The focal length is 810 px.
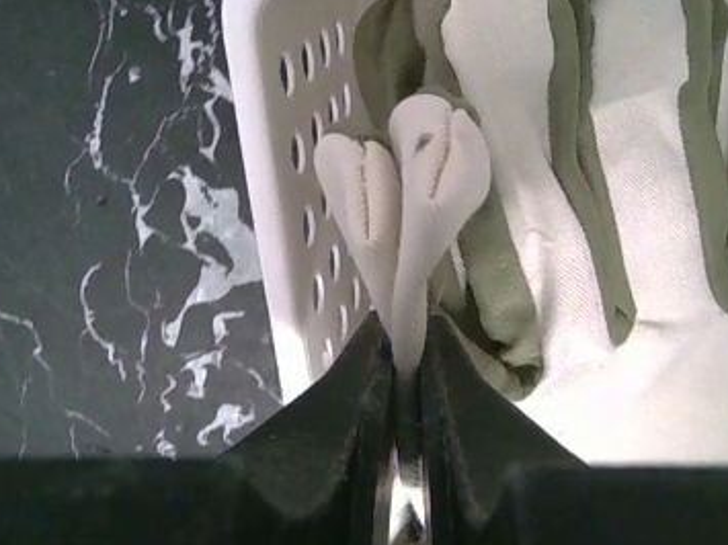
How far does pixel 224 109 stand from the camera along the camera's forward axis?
224 mm

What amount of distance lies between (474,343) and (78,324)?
145mm

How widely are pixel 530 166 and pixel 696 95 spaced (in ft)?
0.119

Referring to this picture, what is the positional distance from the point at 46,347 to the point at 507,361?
6.41 inches

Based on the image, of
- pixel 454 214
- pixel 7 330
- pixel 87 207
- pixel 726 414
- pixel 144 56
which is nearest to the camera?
pixel 454 214

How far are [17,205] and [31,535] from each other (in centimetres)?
23.0

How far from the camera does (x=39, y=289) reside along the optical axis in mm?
255

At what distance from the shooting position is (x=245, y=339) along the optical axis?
252 mm

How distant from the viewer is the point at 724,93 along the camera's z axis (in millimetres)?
160

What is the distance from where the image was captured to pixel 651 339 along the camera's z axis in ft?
0.580

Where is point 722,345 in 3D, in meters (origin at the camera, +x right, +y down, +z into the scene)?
(0.082, 0.017, 0.180)

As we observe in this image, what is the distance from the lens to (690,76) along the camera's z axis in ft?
0.490

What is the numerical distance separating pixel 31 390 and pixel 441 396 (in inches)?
8.20

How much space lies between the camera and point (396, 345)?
0.129 m

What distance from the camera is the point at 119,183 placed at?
0.237 meters

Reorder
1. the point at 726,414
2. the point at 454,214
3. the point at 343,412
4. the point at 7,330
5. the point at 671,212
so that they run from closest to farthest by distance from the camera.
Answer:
the point at 343,412
the point at 454,214
the point at 671,212
the point at 726,414
the point at 7,330

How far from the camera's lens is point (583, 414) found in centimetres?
18.0

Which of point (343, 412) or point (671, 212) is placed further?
point (671, 212)

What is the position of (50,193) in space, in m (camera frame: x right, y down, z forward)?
(-0.092, -0.023, 0.241)

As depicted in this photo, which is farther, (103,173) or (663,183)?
(103,173)

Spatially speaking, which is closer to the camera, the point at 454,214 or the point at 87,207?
the point at 454,214

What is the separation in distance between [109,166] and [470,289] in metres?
0.124

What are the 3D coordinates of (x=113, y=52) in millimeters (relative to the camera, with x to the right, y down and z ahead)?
(-68, -61, 221)
